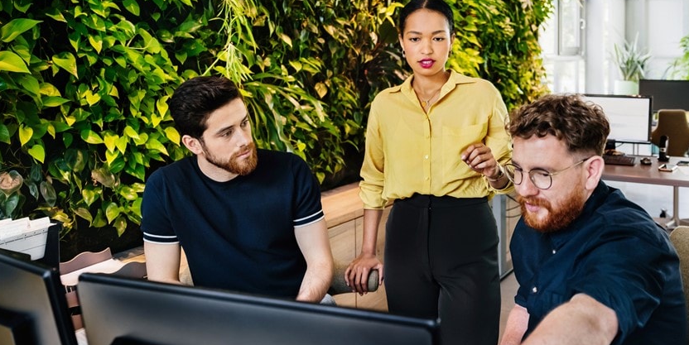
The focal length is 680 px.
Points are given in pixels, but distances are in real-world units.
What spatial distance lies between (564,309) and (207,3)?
2.20 m

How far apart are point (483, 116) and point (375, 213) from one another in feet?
1.91

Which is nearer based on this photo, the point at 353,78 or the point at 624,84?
the point at 353,78

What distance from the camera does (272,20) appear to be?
3.29 metres

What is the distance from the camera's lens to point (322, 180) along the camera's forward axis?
368 centimetres

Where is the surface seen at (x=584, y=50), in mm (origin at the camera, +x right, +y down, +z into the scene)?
(3856, -1971, 10765)

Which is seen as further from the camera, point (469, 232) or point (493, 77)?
point (493, 77)

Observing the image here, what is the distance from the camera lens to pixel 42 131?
2342mm

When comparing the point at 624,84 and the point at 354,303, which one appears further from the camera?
the point at 624,84

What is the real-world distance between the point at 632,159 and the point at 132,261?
3597 millimetres

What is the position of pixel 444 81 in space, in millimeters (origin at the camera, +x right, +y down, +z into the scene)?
(397, -362, 2687)

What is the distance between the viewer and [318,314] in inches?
31.4

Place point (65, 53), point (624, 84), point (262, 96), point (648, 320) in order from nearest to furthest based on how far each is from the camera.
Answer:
point (648, 320) < point (65, 53) < point (262, 96) < point (624, 84)

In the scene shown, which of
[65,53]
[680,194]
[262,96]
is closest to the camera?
[65,53]

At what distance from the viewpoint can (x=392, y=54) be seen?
158 inches

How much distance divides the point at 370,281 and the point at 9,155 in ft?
4.28

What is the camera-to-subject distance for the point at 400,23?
2.71 meters

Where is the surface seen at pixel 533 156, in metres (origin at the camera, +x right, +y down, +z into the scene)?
(0.45, -0.04, 1.60)

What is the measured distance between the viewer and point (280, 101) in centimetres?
322

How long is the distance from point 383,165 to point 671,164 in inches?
107

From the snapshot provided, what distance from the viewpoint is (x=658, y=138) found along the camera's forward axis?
257 inches

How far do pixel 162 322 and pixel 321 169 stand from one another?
2.75 metres

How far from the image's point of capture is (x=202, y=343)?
890 mm
